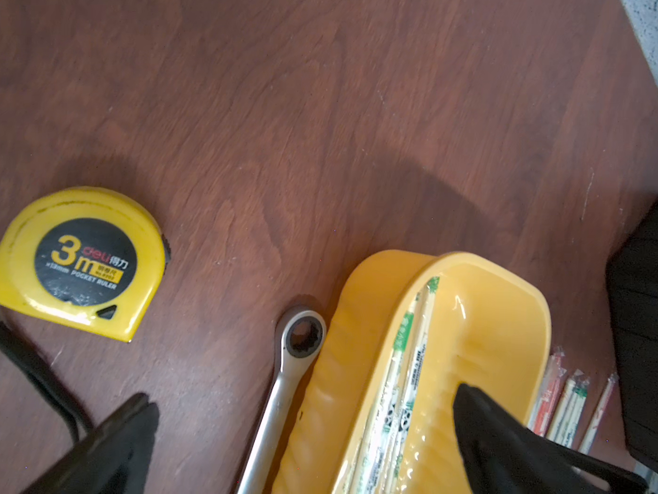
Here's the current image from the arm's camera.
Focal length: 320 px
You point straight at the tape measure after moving 93 mm to the left and 16 mm up.
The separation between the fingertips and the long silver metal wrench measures 111 mm.
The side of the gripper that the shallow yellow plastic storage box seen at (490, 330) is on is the right.
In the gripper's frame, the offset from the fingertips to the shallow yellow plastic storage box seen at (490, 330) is 139 mm to the right, 96 mm down and 118 mm forward.
